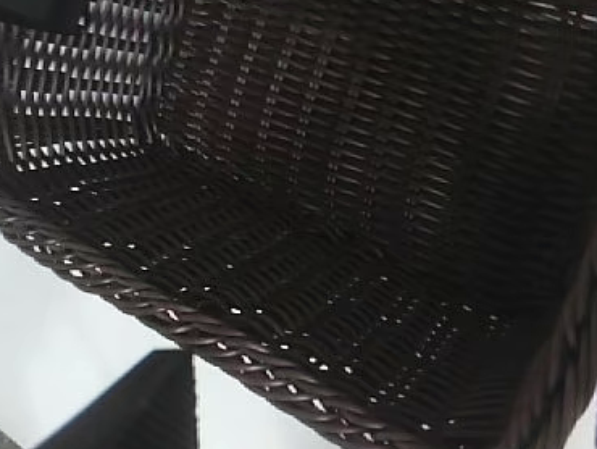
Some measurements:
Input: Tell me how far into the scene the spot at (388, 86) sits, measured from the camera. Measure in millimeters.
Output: Looks like 340 millimetres.
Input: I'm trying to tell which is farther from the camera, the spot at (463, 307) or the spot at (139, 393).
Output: The farther one is the spot at (463, 307).
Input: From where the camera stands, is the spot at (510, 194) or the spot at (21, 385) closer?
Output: Going with the spot at (510, 194).
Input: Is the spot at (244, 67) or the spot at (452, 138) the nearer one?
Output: Closer: the spot at (452, 138)
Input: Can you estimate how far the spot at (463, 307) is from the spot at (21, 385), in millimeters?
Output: Approximately 240 millimetres.
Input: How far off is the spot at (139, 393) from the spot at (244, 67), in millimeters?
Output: 286 millimetres or so.
